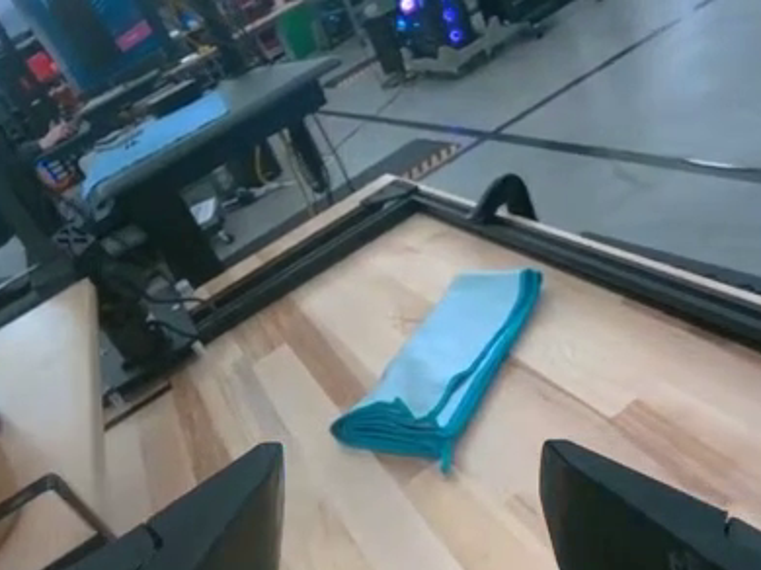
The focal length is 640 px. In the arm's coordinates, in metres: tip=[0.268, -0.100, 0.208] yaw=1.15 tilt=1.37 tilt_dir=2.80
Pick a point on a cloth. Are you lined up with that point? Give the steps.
Cloth: pixel (408, 420)
Where the gripper would land if lowered straight down: below the image
Error right in the image: about -0.049 m
Error up in the image: about 0.268 m
Image right, in the arm's axes = (cos(yaw), sin(yaw)) = (cos(1.15), sin(1.15)) = (0.408, 0.913)
Image up, in the arm's axes = (-sin(yaw), cos(yaw)) = (-0.913, 0.408)
Move = error right * image right + error up * image up = -0.049 * (0.408, 0.913) + 0.268 * (-0.913, 0.408) = (-0.265, 0.065) m
Goal = tip + move = (0.268, -0.100) + (-0.265, 0.065) = (0.003, -0.035) m
Distance to move = sqrt((-0.265)^2 + 0.065^2) = 0.273 m
Lined up (within 0.02 m)? 0.273 >= 0.02, so no
